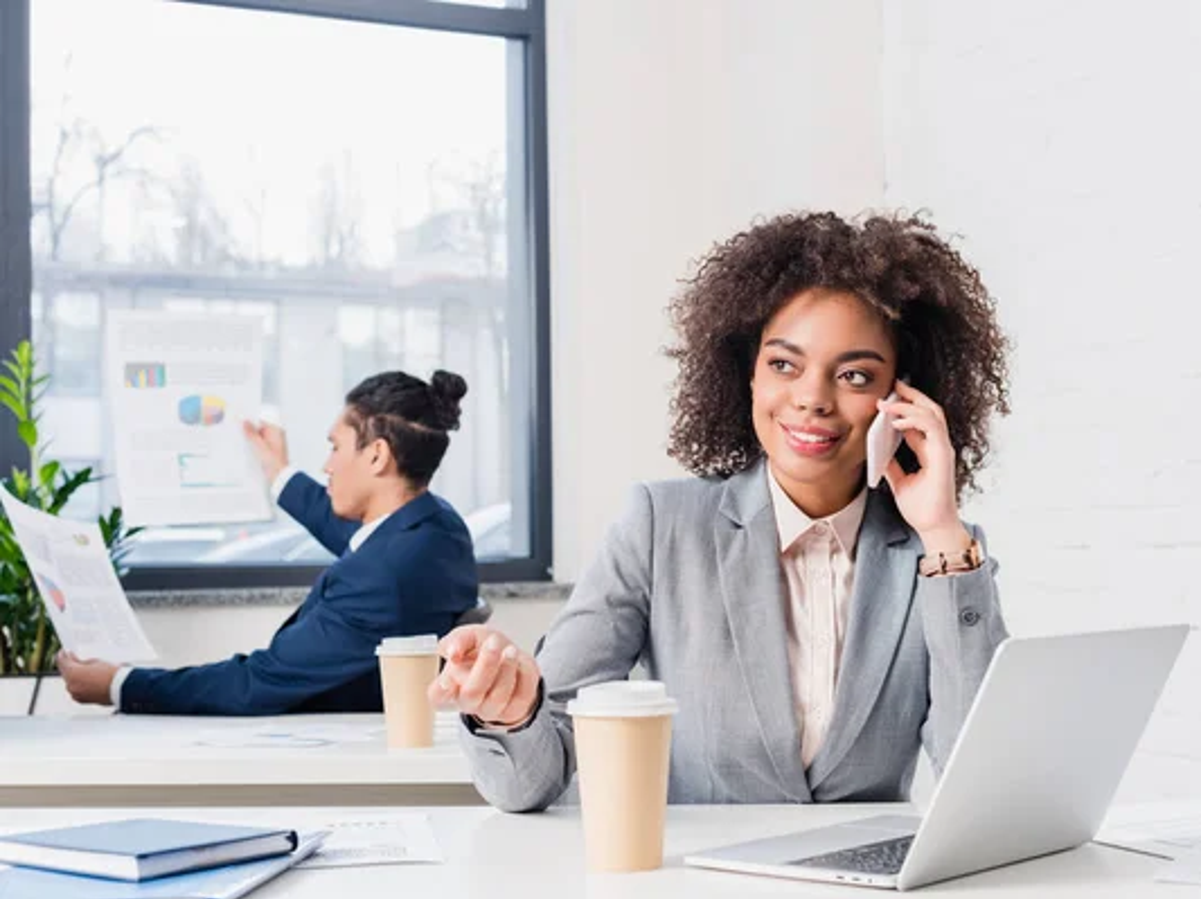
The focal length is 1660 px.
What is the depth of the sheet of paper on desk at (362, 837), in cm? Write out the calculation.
Endpoints: (300, 864), (442, 858)
True span ≈ 11.5 cm
Span in the image = sqrt((442 - 300)^2 + (864 - 858)^2) = 142 px
Depth = focal length * true span / span in the image = 1660 * 11.5 / 142 = 134.4 cm
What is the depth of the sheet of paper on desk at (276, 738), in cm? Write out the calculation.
Endpoints: (192, 739), (385, 736)
True span ≈ 29.1 cm
Span in the image = sqrt((385 - 192)^2 + (739 - 736)^2) = 193 px
Depth = focal length * true span / span in the image = 1660 * 29.1 / 193 = 250.3 cm
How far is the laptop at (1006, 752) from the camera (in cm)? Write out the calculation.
Endpoints: (685, 862), (1188, 630)
True span ≈ 41.3 cm
Span in the image = sqrt((1188 - 685)^2 + (862 - 630)^2) = 554 px
Depth = focal length * true span / span in the image = 1660 * 41.3 / 554 = 123.8 cm
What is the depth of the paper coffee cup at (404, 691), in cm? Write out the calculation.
Endpoints: (406, 636), (416, 748)
True span ≈ 15.8 cm
Span in the image = sqrt((416 - 406)^2 + (748 - 636)^2) = 112 px
Depth = focal length * true span / span in the image = 1660 * 15.8 / 112 = 234.2 cm
